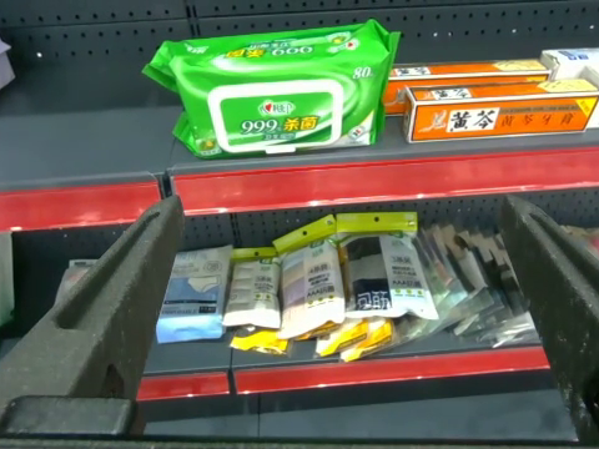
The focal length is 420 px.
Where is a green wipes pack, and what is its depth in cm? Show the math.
Pixel: (278, 89)
Endpoints: (182, 101), (385, 80)
Span in the image = sqrt((385 - 182)**2 + (101 - 80)**2) = 204 px
Physical span ~ 17.4 cm
Distance from the camera = focal length * physical span / span in the image = 420 * 17.4 / 204 = 35.8 cm
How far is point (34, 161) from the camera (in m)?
0.42
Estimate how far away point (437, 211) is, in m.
0.85
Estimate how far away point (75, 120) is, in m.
0.48
